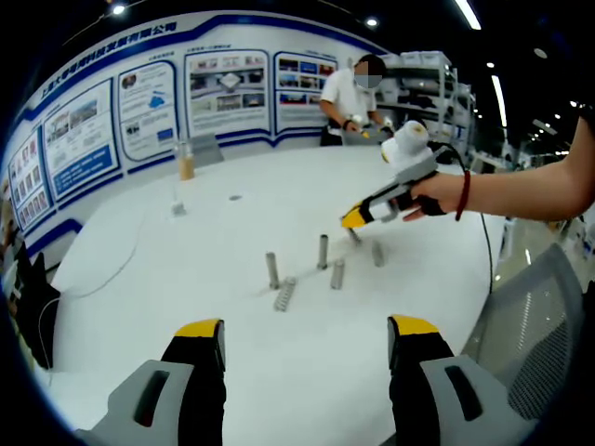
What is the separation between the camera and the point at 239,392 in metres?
0.141

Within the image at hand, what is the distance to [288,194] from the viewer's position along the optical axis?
55.8 centimetres

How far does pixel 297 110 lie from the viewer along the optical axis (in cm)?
217.5

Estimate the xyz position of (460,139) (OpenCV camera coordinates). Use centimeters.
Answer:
(271.7, -151.5, 231.8)

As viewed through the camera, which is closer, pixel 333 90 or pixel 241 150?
pixel 333 90

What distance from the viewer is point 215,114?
67.43 inches

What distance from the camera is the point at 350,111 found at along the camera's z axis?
1354 mm

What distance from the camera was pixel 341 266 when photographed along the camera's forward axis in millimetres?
296

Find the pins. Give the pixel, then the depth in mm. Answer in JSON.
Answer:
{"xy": [272, 270], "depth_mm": 250}

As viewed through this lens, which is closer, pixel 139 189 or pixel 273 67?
pixel 139 189

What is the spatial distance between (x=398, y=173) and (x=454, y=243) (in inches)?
10.10

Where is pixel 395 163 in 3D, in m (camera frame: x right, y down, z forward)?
(0.124, -0.086, 0.232)

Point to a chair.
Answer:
(548, 316)

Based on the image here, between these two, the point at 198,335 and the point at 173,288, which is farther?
the point at 173,288

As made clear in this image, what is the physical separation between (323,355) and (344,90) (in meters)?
1.662

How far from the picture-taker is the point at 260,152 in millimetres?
2234

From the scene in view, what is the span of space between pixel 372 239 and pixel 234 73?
2.247m

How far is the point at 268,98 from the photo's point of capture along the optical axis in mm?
1917

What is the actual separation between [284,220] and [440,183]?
31.6 cm
